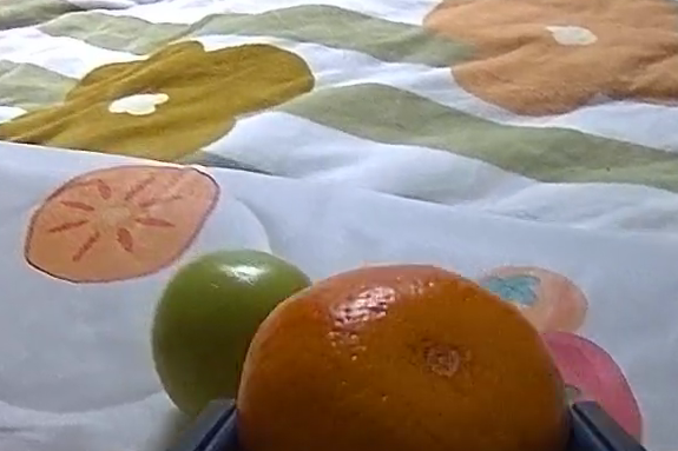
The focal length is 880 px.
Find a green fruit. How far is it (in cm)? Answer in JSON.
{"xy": [218, 300], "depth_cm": 24.8}
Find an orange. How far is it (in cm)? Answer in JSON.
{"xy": [401, 408], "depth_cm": 11.7}
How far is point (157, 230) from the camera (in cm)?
34.7
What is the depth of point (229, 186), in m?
0.37
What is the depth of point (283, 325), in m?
0.13
